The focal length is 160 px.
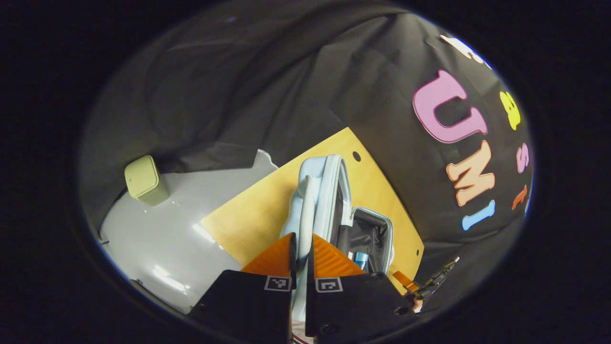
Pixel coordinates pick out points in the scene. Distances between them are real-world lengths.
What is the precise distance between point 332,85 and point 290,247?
78.6 centimetres

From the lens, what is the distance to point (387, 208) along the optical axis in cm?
65.0

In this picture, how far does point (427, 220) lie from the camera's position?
0.694 m

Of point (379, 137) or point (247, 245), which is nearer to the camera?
point (247, 245)

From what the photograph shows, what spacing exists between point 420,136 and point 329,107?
48.9 centimetres

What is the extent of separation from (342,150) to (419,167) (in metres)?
0.421

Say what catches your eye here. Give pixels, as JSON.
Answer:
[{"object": "sage-green box", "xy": [144, 179]}]

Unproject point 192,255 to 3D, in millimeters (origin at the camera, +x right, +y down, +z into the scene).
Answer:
(-679, 551, 595)

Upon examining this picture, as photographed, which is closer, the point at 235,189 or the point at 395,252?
the point at 395,252

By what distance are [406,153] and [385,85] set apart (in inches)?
15.01

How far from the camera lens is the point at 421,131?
1.708ft

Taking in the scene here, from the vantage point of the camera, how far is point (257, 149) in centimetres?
106.2

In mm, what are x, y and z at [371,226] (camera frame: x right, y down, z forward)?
(242, 216, 496)

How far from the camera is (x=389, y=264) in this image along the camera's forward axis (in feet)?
1.253

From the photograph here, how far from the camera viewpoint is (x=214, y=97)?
442 millimetres

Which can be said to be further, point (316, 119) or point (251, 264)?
point (316, 119)

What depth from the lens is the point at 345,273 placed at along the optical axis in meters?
0.076

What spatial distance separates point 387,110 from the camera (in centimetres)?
56.8
